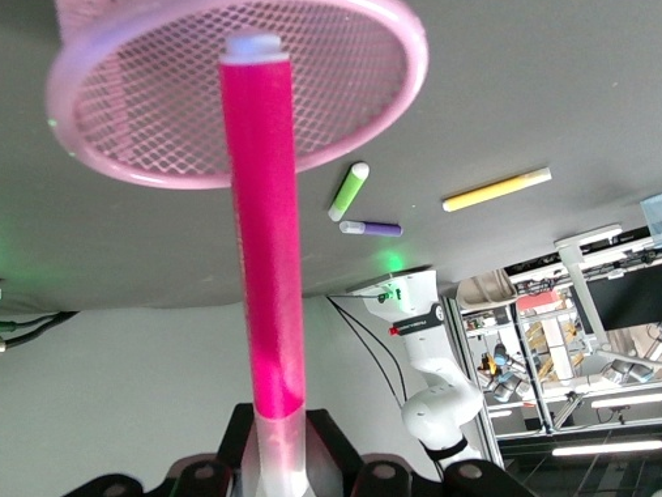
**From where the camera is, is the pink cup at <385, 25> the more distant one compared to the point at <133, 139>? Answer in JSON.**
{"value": false}

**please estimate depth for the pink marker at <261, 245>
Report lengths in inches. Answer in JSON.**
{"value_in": 4.6}

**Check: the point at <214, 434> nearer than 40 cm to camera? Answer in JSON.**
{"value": false}

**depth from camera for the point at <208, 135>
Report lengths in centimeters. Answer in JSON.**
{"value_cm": 15.7}

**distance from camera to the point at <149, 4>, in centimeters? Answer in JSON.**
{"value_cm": 8.9}

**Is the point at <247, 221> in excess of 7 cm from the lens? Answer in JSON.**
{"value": true}

